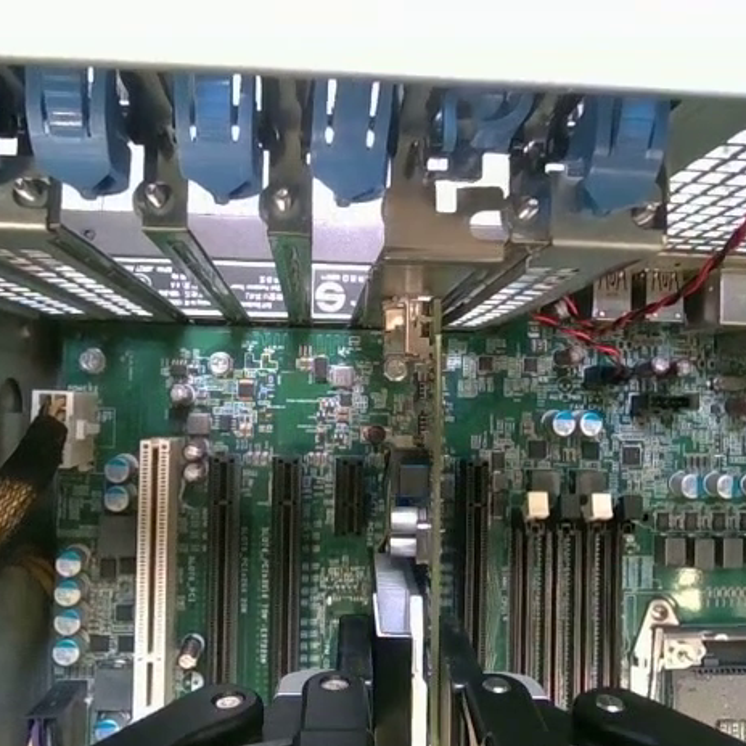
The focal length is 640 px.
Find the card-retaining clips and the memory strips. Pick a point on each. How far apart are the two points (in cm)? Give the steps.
Card-retaining clips: at (217, 127), depth ≈ 8.9 cm
Memory strips: at (561, 586), depth ≈ 21.3 cm
Offset in the image plane ≈ 13.7 cm
Depth offset = 21.3 − 8.9 = 12.4 cm
Total distance = √(offset in the image plane² + depth offset²) = √(13.7² + 12.4²) = 18.5 cm
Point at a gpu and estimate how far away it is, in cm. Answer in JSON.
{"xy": [412, 529], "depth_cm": 13.7}
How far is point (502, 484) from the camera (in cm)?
21.4
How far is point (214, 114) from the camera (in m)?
0.088
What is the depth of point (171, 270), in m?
0.139
